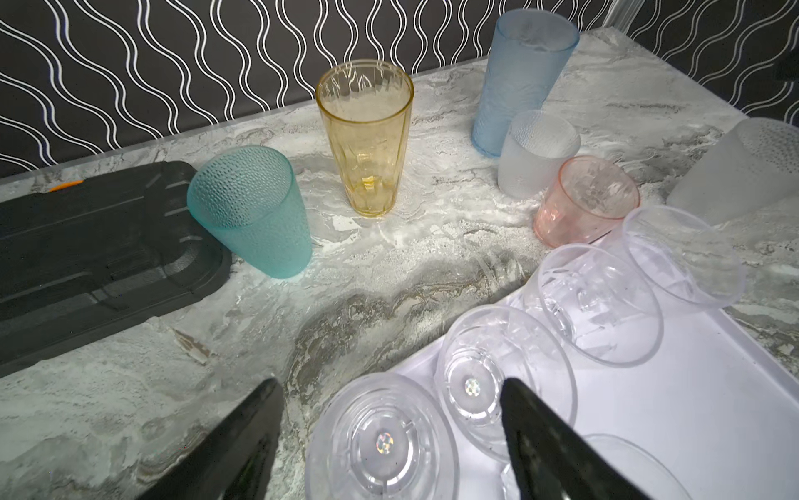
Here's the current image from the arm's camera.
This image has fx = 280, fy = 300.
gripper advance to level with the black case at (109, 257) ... 14.1 cm.
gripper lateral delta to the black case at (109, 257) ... Left 24.0 cm.
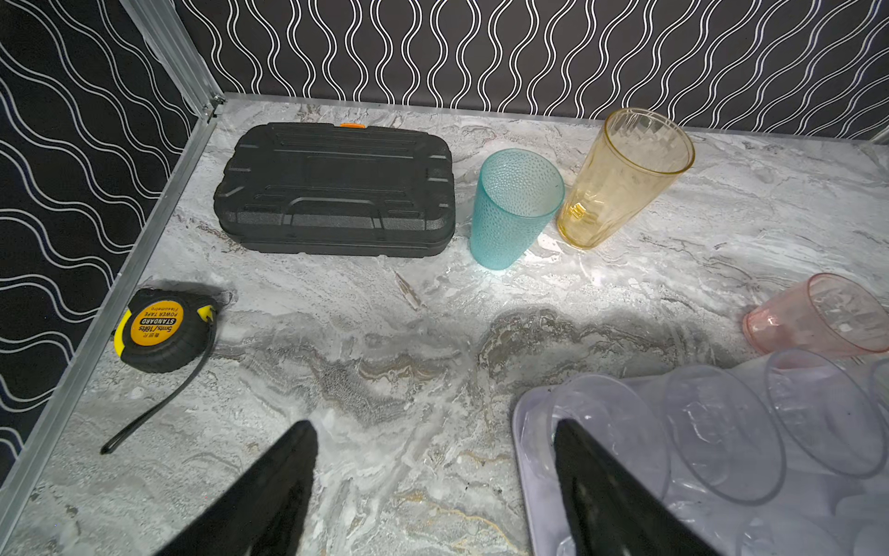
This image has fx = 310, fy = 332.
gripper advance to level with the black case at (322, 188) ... 26.0 cm.
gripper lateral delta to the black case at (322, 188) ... Left 12.0 cm.
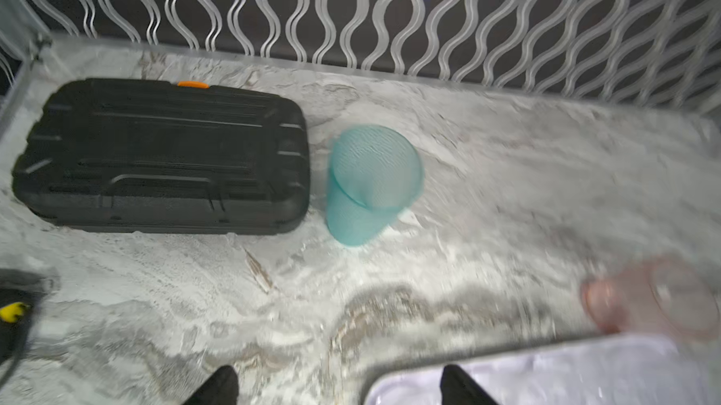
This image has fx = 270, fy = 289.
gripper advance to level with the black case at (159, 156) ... 18.5 cm.
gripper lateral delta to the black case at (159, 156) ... Left 16.4 cm.
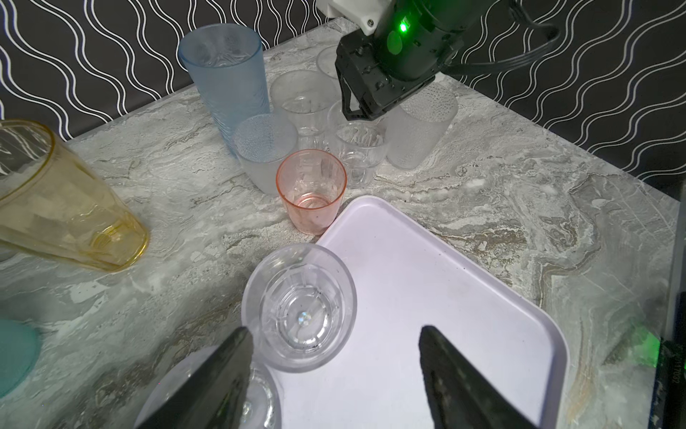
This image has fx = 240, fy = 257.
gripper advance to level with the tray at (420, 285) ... 14.2 cm.
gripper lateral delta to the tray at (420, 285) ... Right 9.4 cm.
